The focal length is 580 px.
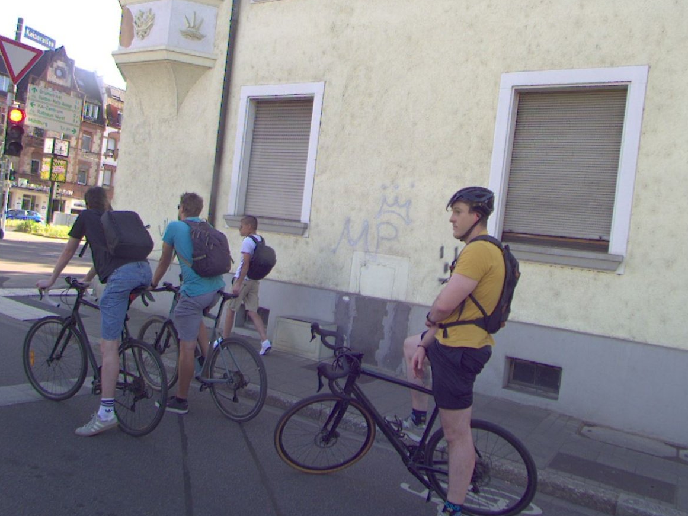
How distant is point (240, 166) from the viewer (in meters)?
8.85

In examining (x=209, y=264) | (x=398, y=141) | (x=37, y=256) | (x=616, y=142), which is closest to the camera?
(x=209, y=264)

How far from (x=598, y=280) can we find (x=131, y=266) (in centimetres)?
466

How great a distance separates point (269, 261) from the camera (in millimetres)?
7196

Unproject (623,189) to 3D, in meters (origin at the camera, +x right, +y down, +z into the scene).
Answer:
(2.91, -0.69, 6.10)

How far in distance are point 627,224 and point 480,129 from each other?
1.94 metres

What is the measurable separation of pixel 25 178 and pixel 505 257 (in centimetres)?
6409

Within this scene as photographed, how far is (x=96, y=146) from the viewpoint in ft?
215

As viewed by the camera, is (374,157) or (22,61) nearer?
(374,157)

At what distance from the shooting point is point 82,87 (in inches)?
2609

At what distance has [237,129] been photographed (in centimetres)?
890

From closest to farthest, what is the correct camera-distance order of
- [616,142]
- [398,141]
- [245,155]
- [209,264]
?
[209,264]
[616,142]
[398,141]
[245,155]

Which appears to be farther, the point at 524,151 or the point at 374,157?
the point at 374,157

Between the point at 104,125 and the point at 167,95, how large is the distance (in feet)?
205

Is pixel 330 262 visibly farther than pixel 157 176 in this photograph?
No

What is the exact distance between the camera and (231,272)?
5.10 metres

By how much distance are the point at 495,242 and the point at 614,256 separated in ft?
11.0

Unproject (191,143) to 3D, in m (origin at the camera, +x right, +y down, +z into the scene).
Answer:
(-2.46, -1.77, 9.40)

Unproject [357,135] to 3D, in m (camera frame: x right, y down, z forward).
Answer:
(0.17, -1.57, 7.79)

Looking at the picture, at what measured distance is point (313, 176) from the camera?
8124mm

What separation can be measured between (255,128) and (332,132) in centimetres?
151

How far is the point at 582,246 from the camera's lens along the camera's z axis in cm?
644

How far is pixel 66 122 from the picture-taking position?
1091 cm
